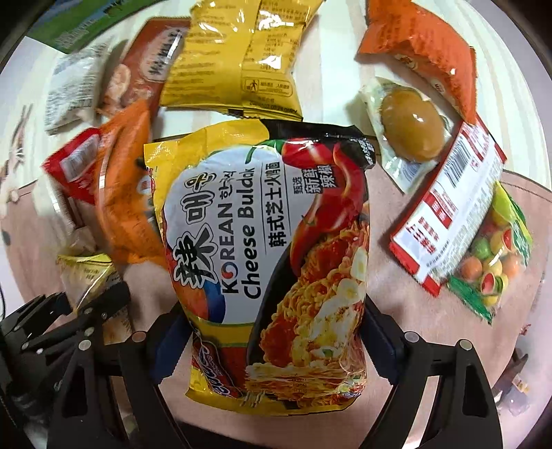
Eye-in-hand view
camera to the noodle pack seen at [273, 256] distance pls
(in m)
0.073 metres
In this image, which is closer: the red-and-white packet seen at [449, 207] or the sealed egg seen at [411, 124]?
the sealed egg
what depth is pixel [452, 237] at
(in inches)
4.6 inches
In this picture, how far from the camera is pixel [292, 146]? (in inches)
3.2 inches
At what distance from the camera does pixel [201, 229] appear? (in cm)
7.5 centimetres
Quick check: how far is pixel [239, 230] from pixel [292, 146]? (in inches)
1.6 inches
